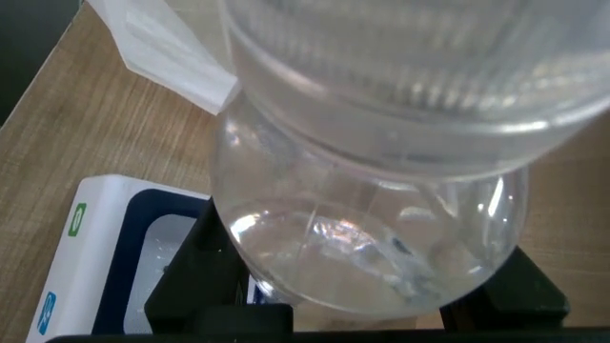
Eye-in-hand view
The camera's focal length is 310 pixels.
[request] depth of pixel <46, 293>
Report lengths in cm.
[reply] Approximately 16.1 cm.
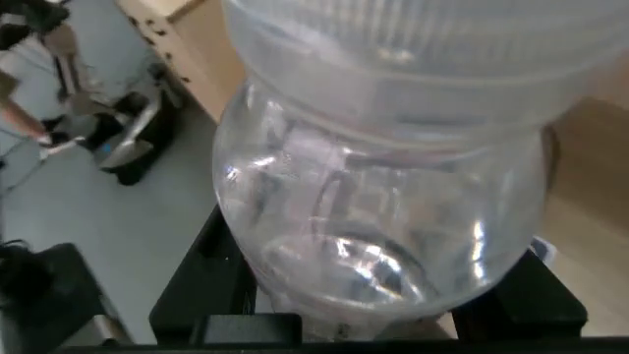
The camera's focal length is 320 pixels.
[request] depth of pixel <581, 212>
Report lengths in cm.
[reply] Approximately 42.1 cm.
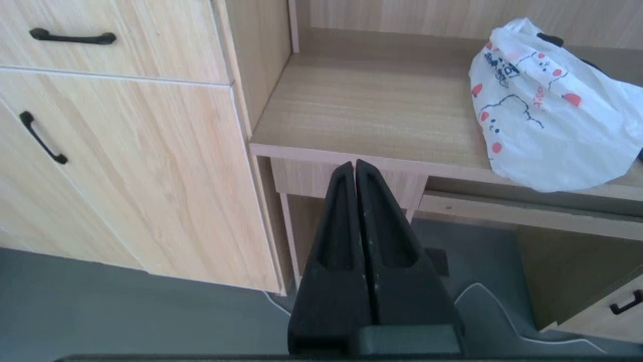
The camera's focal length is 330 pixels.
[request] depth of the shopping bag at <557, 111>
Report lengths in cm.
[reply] Approximately 43.9 cm.
